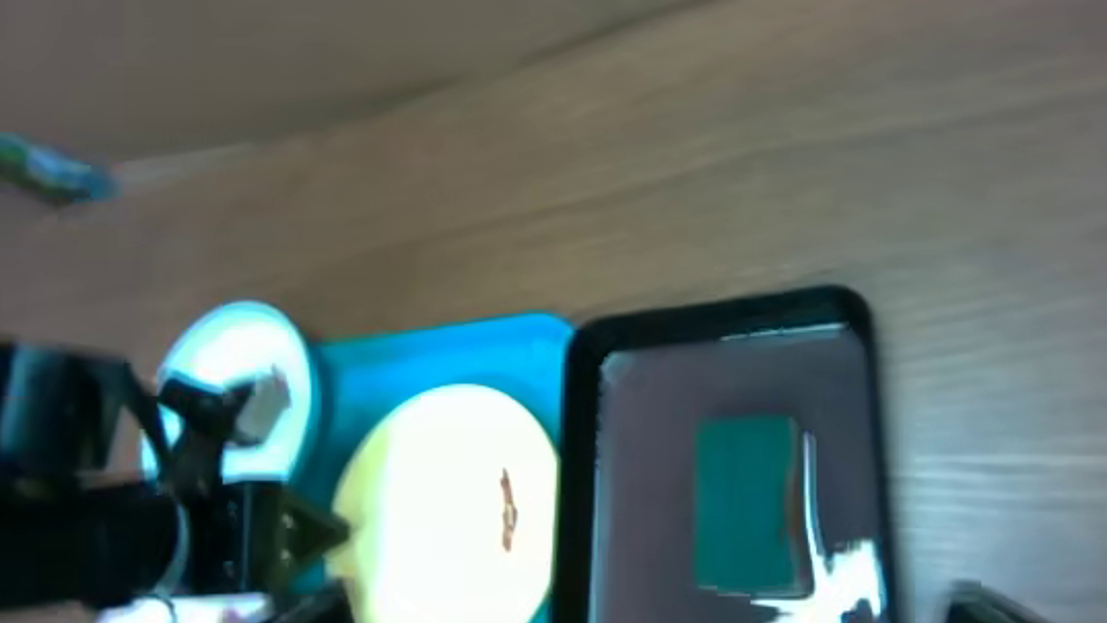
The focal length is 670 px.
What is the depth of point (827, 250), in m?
0.421
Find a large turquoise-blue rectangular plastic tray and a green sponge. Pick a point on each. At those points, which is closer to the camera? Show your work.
Large turquoise-blue rectangular plastic tray: pixel (501, 353), depth ≈ 48.7 cm
Green sponge: pixel (749, 527), depth ≈ 34.9 cm
Depths: 34.9 < 48.7
Closer to the camera: green sponge
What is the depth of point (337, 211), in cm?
61.7
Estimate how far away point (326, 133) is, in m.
0.664
